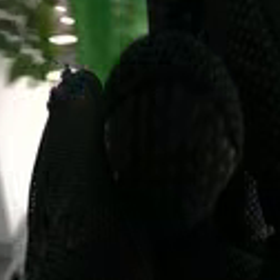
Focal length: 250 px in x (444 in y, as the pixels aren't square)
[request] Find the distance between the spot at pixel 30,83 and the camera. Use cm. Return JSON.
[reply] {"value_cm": 306.1}
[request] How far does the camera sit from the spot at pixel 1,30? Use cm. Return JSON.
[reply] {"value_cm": 269.0}
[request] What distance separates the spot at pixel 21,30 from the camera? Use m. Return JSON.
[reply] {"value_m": 2.723}
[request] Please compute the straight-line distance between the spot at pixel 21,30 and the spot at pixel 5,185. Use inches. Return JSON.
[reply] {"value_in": 37.8}
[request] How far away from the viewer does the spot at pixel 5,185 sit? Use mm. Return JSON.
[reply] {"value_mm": 2844}
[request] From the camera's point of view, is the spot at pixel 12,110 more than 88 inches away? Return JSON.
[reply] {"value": true}
